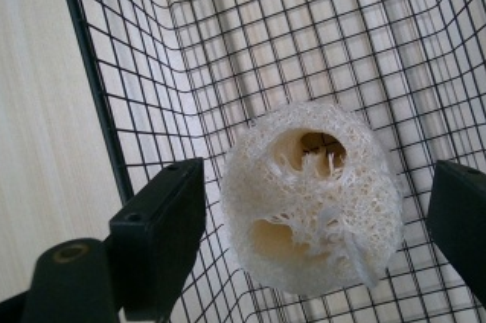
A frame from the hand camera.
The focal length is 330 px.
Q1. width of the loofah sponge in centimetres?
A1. Around 4.4 centimeters

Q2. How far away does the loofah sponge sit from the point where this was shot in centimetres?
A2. Around 8.3 centimeters

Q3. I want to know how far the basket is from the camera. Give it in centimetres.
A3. Around 17.5 centimeters

